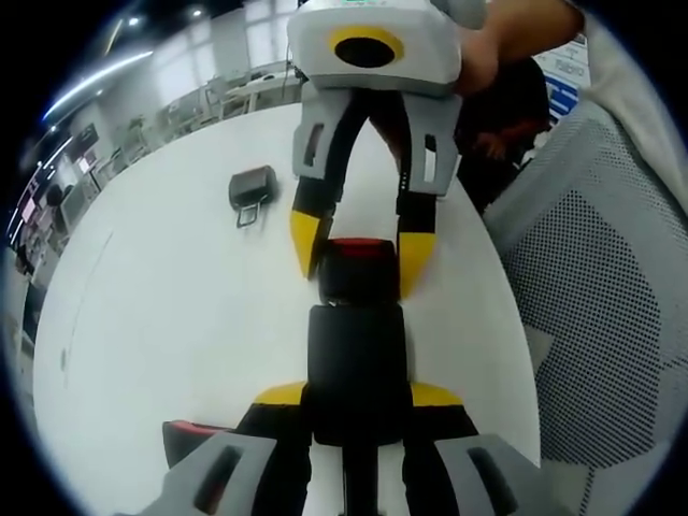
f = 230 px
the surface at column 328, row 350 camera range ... 0.104 metres
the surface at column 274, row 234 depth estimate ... 0.190 metres
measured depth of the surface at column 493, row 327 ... 0.143 metres
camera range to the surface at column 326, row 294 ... 0.136 metres
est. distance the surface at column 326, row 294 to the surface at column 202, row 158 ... 0.374 metres
